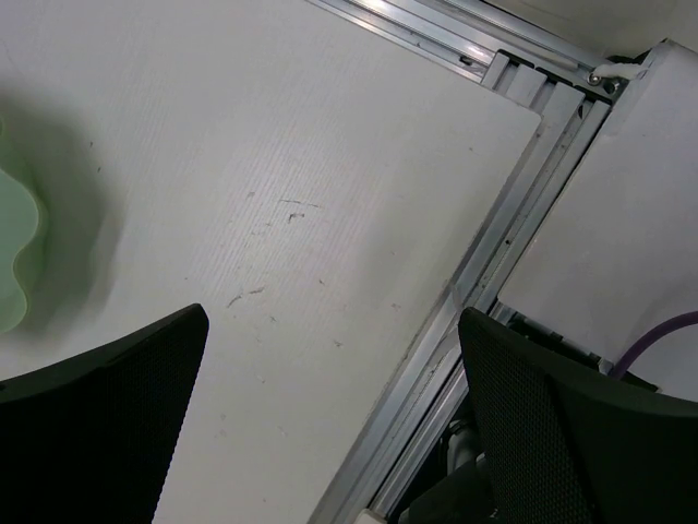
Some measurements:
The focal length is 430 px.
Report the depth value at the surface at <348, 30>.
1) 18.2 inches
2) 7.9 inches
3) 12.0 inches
3)
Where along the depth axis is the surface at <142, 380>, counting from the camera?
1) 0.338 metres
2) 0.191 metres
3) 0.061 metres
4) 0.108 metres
4)
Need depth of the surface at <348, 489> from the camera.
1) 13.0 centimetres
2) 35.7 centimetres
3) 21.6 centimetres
2)
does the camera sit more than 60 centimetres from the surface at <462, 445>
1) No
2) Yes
1)
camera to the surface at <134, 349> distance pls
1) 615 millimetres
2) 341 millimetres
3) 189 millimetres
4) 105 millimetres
4)
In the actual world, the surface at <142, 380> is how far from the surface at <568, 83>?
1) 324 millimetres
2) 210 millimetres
1)
